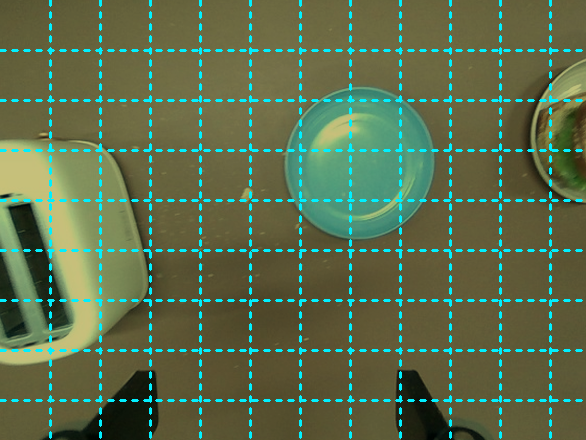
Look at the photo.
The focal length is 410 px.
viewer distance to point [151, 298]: 570mm
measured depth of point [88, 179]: 441mm
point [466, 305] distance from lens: 593mm
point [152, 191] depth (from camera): 548mm
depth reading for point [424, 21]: 533mm
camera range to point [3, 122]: 526mm
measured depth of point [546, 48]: 546mm
